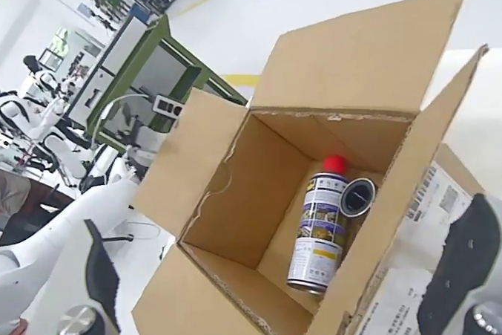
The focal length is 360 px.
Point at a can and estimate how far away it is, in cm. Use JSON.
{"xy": [319, 238], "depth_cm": 46.5}
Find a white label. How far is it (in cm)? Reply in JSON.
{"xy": [395, 313], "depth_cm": 34.3}
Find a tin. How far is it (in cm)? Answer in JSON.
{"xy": [360, 195], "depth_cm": 46.2}
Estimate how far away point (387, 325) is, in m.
0.342
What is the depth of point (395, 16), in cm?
35.1
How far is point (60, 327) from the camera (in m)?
0.078
